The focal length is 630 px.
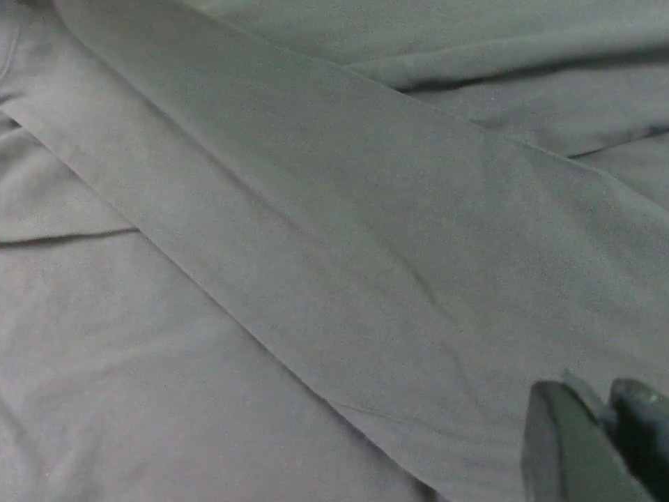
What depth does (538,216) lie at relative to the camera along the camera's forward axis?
12.67 inches

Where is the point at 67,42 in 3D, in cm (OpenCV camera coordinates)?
(-15.9, -12.4, 38.0)

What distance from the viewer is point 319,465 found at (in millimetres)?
304

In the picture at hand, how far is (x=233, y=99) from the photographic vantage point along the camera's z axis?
1.175 feet

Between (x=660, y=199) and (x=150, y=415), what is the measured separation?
278 millimetres

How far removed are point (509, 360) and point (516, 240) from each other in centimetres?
6.1

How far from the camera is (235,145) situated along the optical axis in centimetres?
35.1

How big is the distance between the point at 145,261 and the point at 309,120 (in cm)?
11.8

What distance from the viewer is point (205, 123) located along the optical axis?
357 mm

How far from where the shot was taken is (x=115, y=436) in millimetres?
319

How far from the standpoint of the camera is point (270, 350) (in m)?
0.321

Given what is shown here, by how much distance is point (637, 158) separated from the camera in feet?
1.061

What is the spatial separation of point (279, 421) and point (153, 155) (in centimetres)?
16.3

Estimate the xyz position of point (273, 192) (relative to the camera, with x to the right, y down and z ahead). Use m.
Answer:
(-0.033, -0.031, 0.342)

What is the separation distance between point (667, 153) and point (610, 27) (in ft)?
0.251

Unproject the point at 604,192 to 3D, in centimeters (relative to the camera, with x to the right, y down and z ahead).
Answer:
(13.7, -3.0, 32.1)

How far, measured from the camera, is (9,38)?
38.8cm

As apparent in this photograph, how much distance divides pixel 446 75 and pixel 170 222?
0.559ft
